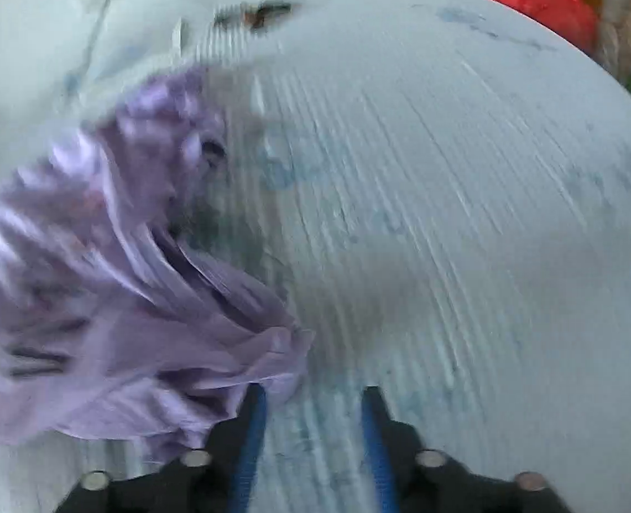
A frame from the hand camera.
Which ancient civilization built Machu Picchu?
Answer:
The Inca
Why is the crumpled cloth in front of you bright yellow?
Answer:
It isn't yellow; it's purple.
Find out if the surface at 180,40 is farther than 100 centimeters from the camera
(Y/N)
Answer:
N.
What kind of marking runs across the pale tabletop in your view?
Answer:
Streaky, wood-grain-like lines
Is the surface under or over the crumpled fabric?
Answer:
Under
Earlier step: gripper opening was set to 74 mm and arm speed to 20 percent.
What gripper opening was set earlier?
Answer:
74 mm
